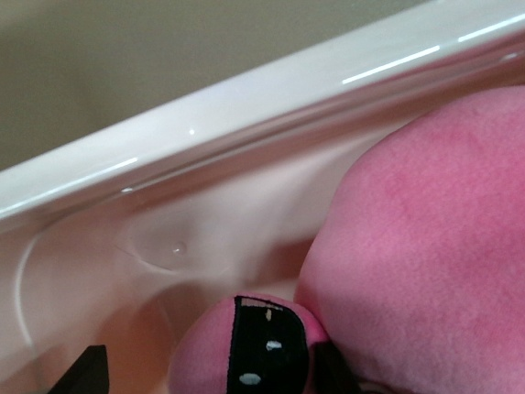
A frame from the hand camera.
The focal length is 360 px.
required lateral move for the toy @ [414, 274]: Right.
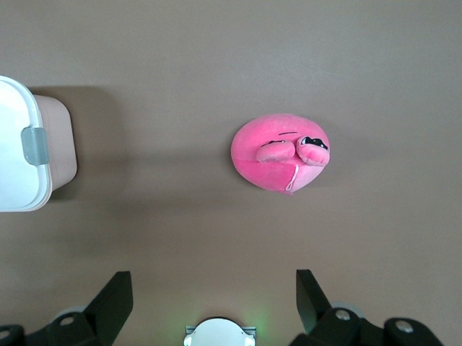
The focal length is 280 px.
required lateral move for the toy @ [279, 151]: Right.
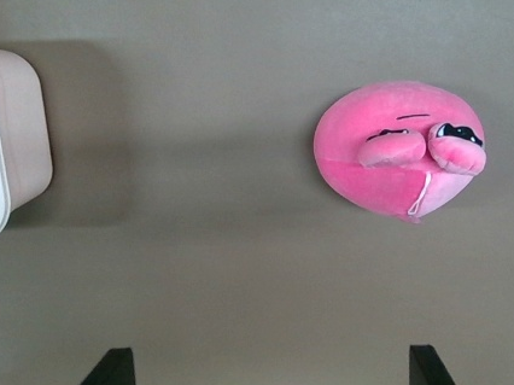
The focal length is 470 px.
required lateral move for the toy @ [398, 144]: Right.
